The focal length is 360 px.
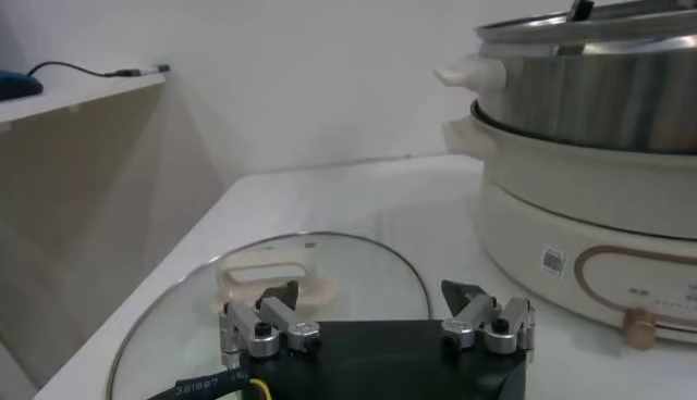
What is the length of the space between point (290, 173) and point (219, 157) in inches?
5.83

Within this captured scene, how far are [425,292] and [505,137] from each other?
0.157 meters

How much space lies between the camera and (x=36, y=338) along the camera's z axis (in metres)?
0.956

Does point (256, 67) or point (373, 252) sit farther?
point (256, 67)

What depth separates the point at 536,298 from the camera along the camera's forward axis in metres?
0.315

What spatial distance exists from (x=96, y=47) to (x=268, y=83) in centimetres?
31.6

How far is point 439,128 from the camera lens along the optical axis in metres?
0.645

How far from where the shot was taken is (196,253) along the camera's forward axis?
1.519 ft

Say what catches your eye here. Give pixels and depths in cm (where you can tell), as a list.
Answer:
- white handle (268,272): 31.8 cm
- glass lid (359,261)

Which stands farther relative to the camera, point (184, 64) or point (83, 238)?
point (83, 238)

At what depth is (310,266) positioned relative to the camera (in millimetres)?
300

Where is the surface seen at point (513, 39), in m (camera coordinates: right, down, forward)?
(0.113, -0.115, 0.249)

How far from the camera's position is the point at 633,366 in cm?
24.5

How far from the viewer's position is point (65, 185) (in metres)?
0.749

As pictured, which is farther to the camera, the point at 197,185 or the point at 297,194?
the point at 197,185

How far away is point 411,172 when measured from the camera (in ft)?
2.008

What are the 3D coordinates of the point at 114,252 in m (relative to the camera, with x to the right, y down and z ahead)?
(-0.545, 0.113, 0.815)

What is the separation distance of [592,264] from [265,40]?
575 millimetres
